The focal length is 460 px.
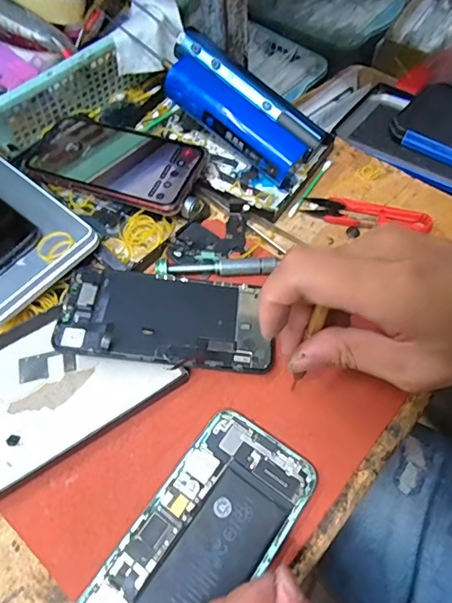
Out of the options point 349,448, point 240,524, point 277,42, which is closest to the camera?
point 240,524

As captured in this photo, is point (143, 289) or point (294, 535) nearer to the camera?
point (294, 535)

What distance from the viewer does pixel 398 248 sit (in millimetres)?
205

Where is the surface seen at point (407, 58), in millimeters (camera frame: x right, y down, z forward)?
(236, -316, 603)

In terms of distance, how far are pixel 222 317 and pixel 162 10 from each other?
28.8 cm

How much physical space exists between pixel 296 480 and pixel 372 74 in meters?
0.519

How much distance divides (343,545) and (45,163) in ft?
1.487

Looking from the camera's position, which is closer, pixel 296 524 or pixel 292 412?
pixel 296 524

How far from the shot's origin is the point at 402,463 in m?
0.449

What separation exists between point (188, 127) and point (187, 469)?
310 mm

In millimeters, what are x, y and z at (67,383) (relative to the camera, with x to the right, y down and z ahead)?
(-108, 56, 316)

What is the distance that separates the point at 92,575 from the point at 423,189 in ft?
1.229

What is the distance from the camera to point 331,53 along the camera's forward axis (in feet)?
2.156

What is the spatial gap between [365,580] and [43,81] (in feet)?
1.723

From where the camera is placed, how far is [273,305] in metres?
0.214

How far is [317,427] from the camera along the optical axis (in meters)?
0.297

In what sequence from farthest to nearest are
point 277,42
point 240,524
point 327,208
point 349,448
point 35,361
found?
point 277,42, point 327,208, point 35,361, point 349,448, point 240,524

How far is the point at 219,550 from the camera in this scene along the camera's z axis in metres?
0.259

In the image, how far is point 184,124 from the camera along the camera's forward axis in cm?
44.0

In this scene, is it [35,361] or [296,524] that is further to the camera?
[35,361]

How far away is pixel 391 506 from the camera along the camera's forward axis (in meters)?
0.434

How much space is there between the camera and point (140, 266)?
0.362 meters

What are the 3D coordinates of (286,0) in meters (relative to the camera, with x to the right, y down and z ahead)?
(0.088, -0.438, 0.674)
